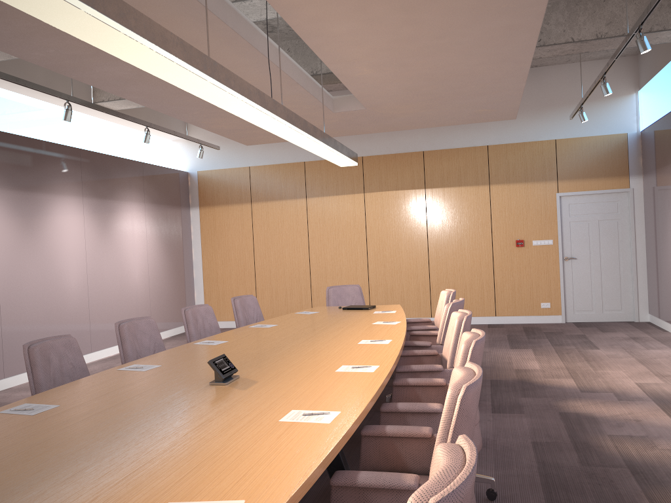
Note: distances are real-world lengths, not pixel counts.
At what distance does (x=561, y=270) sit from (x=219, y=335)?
21.5 ft

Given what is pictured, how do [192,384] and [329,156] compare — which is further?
[329,156]

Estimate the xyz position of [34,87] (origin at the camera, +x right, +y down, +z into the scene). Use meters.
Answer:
(-2.96, -1.61, 5.71)

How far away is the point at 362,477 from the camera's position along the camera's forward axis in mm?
2162

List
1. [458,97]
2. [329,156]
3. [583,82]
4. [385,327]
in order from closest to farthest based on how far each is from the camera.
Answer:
[385,327] < [329,156] < [458,97] < [583,82]

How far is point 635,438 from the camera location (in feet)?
13.6

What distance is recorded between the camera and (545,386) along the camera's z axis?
18.6ft

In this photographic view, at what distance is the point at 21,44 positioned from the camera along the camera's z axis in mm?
4305

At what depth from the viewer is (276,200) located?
10817 millimetres

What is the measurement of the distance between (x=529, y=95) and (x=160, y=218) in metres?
6.64

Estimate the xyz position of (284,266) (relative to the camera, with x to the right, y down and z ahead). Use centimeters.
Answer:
(-94, 29, 1081)

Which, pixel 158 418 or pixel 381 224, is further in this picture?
pixel 381 224

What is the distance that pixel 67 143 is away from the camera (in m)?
8.48

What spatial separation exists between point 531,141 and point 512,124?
0.43 metres

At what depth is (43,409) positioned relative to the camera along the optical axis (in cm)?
287

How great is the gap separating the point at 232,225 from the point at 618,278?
269 inches

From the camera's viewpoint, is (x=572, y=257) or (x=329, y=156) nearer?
(x=329, y=156)

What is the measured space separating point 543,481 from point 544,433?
2.95 ft

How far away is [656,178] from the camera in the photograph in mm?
8567

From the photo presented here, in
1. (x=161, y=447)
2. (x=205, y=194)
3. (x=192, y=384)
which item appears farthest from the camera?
(x=205, y=194)

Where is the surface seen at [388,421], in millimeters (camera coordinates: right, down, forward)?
(286, 909, 3107)

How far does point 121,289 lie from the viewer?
29.6ft

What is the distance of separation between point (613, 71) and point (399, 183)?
3861 millimetres
